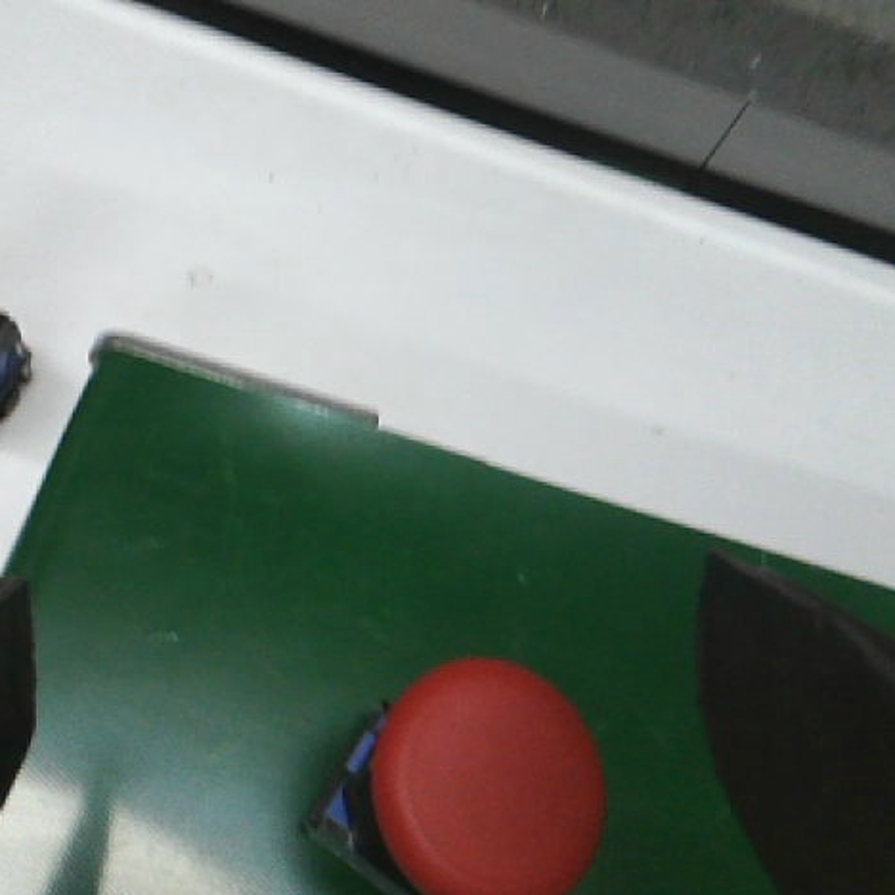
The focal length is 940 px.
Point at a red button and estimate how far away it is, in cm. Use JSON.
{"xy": [488, 788], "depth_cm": 14.5}
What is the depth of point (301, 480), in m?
0.25
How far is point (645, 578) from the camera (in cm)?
25.1
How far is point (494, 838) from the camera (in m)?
0.14
